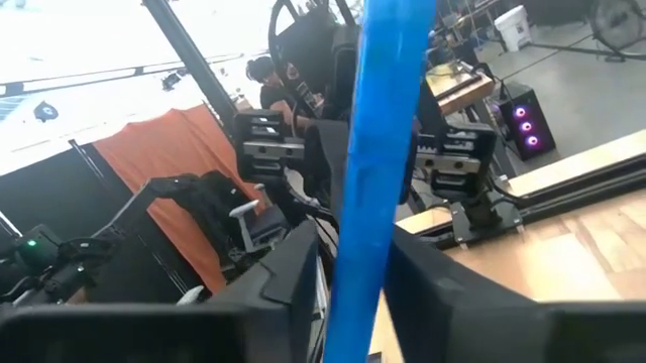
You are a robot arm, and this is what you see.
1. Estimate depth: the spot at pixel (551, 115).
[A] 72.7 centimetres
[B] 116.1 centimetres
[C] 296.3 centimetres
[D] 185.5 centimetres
[C]
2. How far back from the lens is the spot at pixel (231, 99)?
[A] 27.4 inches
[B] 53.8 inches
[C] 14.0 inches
[A]
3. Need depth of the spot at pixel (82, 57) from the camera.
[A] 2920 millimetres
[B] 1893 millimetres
[A]
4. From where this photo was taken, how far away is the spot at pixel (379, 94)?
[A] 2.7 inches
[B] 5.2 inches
[A]
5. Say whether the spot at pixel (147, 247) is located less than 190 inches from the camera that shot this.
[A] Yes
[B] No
[A]
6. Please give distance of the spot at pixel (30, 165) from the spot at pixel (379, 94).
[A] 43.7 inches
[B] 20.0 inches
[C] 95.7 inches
[C]
